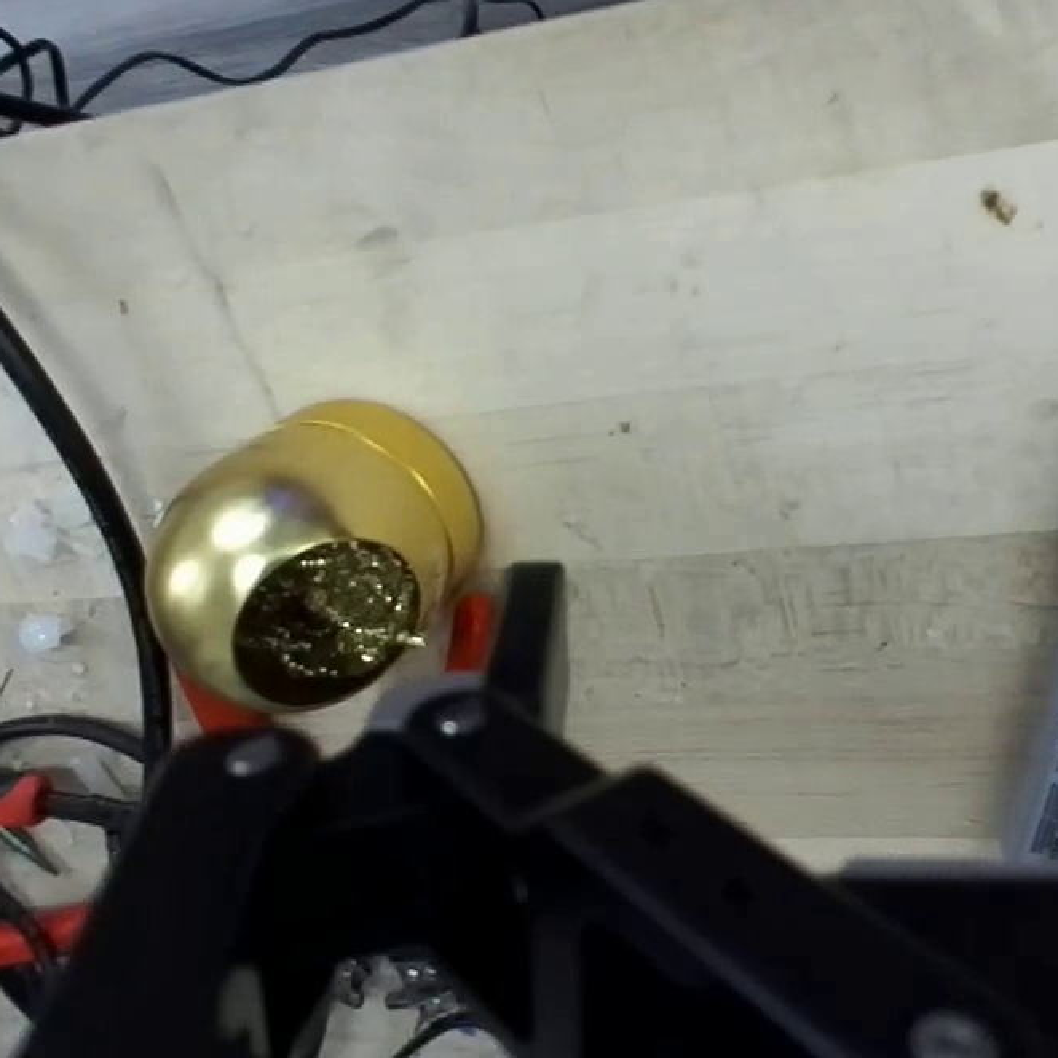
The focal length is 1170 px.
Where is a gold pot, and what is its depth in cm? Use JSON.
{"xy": [313, 557], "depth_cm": 26.6}
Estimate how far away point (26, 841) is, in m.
0.415
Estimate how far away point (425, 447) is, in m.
0.305
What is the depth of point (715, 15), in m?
0.254
